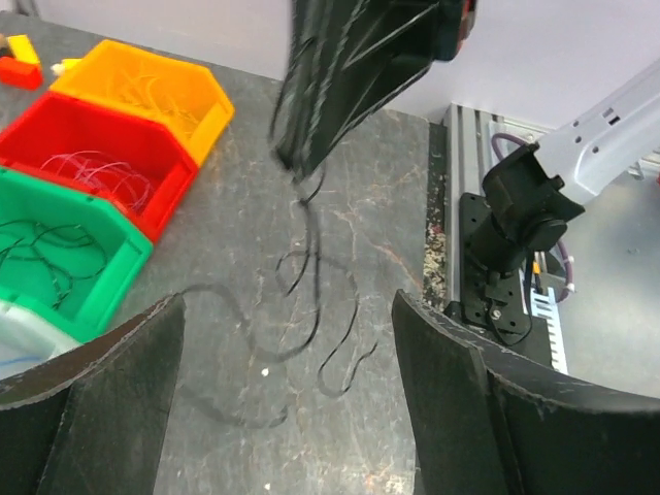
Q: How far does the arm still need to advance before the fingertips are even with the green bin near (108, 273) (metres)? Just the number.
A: 0.164
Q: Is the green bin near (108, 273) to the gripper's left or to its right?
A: left
